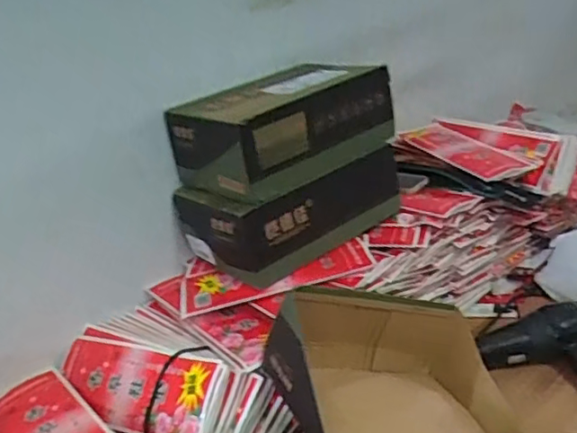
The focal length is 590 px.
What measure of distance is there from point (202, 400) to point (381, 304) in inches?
11.13

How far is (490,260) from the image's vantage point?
1130 millimetres

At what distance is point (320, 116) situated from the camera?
887mm

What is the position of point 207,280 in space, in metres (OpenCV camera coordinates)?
(-0.130, 0.102, 0.937)

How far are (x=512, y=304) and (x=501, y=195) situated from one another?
21.8 centimetres

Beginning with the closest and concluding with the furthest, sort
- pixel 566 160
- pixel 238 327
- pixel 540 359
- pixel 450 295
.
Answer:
1. pixel 238 327
2. pixel 540 359
3. pixel 450 295
4. pixel 566 160

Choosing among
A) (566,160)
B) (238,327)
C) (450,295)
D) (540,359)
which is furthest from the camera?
(566,160)

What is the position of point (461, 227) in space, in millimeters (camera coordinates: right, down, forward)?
(304, 20, 1032)

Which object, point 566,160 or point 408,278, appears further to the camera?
point 566,160

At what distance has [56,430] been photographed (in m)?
0.787

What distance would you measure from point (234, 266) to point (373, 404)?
30.2 centimetres

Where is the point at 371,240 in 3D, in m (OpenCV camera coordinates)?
(0.136, 0.039, 0.965)

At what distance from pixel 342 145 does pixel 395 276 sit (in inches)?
8.79

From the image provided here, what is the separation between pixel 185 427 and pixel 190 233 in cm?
32.1

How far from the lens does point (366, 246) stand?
0.945 meters

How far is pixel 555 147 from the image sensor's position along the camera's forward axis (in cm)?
119.9

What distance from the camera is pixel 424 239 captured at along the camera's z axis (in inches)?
38.37

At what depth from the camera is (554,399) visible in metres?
0.919

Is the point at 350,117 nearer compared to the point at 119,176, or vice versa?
the point at 350,117

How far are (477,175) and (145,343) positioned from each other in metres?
0.649

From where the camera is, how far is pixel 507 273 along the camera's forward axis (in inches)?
46.32

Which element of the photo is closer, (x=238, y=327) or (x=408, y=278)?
(x=238, y=327)

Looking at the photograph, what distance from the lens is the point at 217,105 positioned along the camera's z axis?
3.027ft
